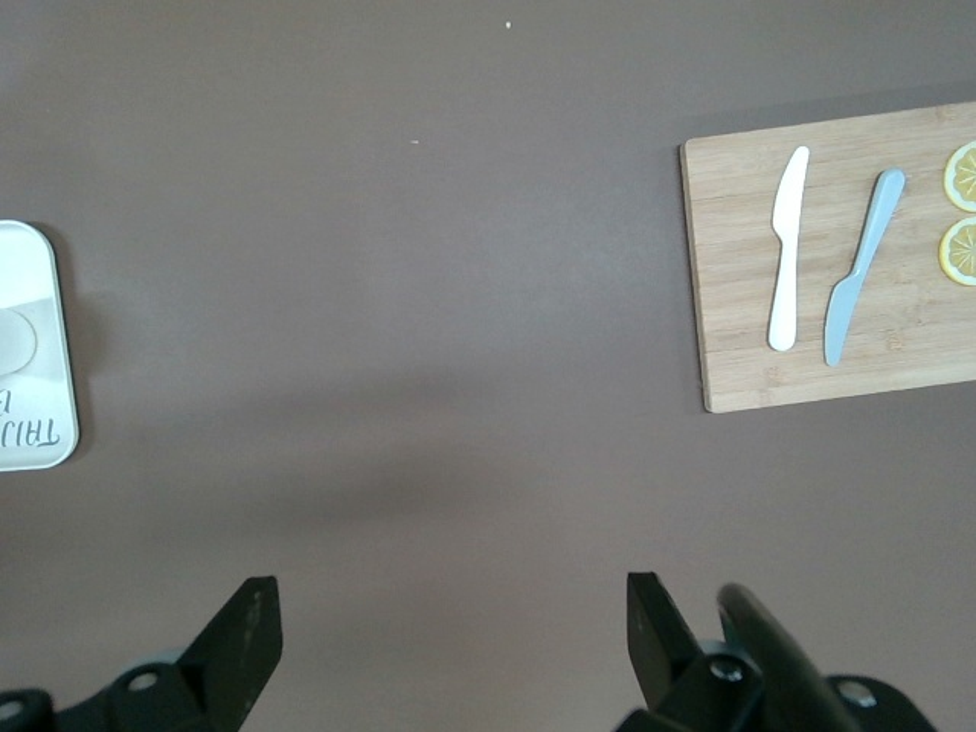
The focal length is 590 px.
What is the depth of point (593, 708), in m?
0.56
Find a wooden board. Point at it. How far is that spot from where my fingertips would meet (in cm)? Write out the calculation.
Where the fingertips would meet: at (452, 583), depth ≈ 16.4 cm
Wooden board: at (912, 327), depth ≈ 51.5 cm
Ahead = object depth - fingertip depth = 51.5 - 16.4 = 35.1 cm
Right of the fingertips ≈ 38.2 cm
Down from the fingertips ≈ -9.6 cm
Straight-line distance = √(ahead² + right² + down²) = √(35.1² + 38.2² + (-9.6)²) = 52.8 cm
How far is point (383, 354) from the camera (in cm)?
52.9
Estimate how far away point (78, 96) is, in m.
0.51
